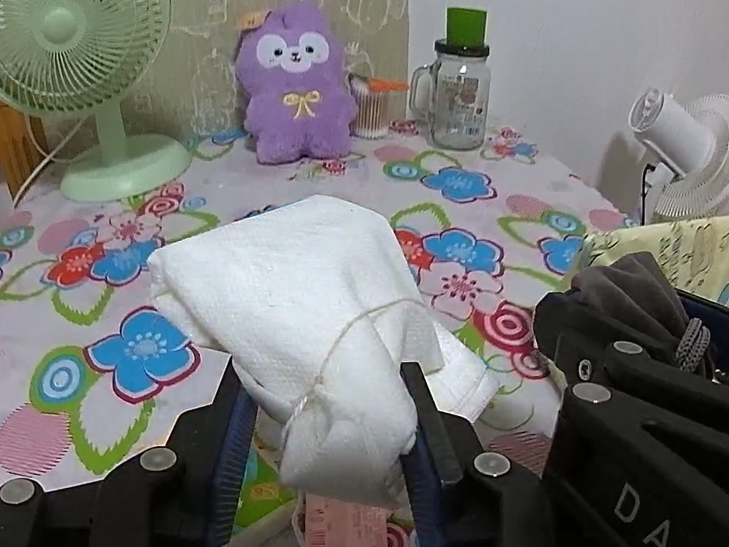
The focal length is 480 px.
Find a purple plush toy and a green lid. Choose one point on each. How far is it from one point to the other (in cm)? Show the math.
Purple plush toy: at (291, 68), depth ≈ 55.2 cm
Green lid: at (463, 22), depth ≈ 52.9 cm
Difference in the image plane ≈ 22.2 cm
Depth difference = 55.2 - 52.9 = 2.3 cm
Total distance = sqrt(difference in the image plane^2 + depth difference^2) = sqrt(22.2^2 + 2.3^2) = 22.3 cm
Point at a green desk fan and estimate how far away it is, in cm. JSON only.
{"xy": [67, 12], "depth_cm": 35.7}
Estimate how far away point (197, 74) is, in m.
0.64
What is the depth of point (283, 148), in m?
0.56
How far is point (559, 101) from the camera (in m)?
0.75
